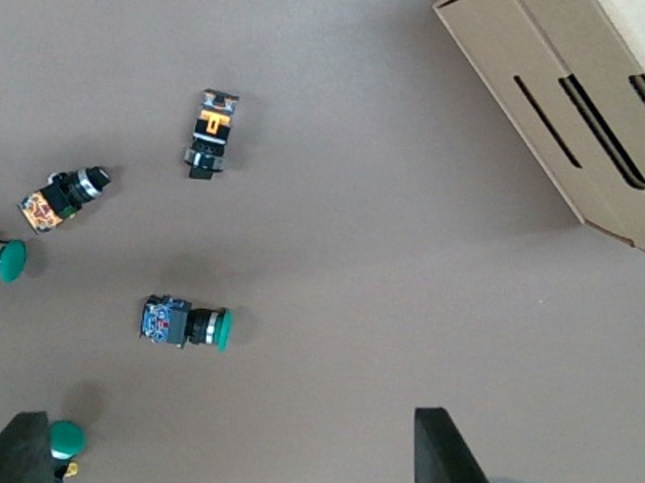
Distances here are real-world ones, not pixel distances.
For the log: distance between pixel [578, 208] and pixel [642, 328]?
About 14.3 centimetres.
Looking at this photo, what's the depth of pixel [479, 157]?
About 56.0 centimetres.
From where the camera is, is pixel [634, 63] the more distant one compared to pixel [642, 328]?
No.
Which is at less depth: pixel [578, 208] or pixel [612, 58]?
Pixel [612, 58].
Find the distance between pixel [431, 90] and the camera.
About 54.1 centimetres.
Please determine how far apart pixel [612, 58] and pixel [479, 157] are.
About 24.1 centimetres.
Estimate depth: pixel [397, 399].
About 61.6 centimetres.
